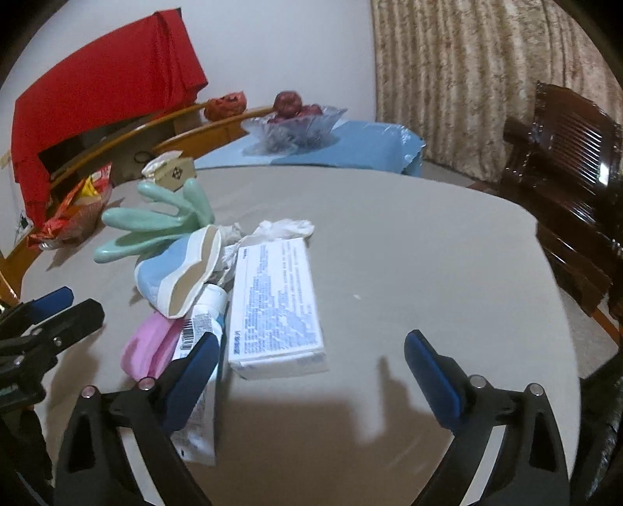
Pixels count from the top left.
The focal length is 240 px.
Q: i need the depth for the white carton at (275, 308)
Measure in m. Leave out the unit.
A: 0.145
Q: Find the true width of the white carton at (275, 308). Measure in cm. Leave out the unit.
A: 5.6
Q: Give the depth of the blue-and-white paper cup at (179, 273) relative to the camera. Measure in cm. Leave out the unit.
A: 16.0
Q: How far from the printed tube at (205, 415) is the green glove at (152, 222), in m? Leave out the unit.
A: 0.154
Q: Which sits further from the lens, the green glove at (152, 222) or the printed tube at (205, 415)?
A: green glove
